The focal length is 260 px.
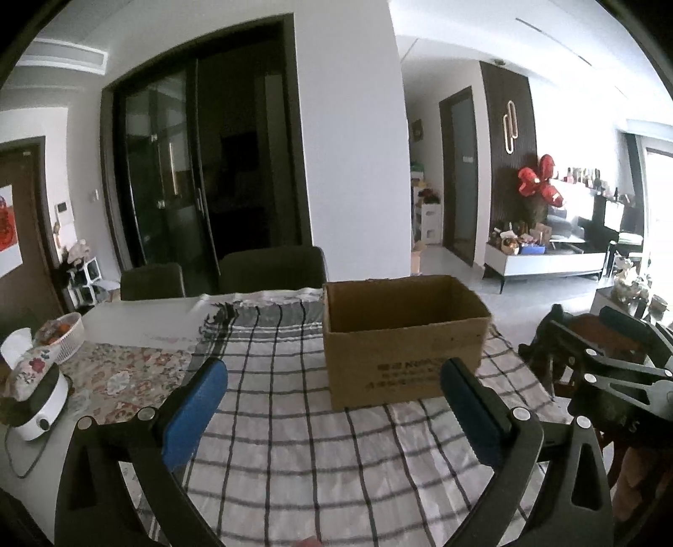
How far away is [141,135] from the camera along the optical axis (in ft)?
4.064

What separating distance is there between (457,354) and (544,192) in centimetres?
256.7

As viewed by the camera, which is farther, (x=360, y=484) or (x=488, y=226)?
(x=488, y=226)

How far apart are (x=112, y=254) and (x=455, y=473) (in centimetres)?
232.3

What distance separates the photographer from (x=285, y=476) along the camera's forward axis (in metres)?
0.265

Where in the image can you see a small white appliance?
[40,404]

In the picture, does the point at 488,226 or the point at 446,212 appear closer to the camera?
the point at 488,226

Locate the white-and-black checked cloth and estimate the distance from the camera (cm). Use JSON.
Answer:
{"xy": [295, 442], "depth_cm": 31.8}

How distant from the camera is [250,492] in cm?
23.9

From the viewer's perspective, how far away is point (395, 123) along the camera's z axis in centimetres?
123.2

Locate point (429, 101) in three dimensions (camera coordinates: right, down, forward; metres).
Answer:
(1.411, -2.729, 2.910)

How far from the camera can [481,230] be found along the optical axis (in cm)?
240.5

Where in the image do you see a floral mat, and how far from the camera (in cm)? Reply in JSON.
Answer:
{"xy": [122, 375], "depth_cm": 43.1}

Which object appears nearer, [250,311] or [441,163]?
[250,311]

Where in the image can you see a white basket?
(67, 337)

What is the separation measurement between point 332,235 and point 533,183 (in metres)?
2.145

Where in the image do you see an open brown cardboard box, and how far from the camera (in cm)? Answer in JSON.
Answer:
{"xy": [404, 341], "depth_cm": 31.1}

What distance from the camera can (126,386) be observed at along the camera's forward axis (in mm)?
398

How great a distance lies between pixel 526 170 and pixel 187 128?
2.931 m

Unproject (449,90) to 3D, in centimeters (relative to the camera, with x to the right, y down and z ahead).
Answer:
(143.8, -242.4, 227.6)

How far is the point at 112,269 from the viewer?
5.000ft

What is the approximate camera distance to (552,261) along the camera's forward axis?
6.325 ft
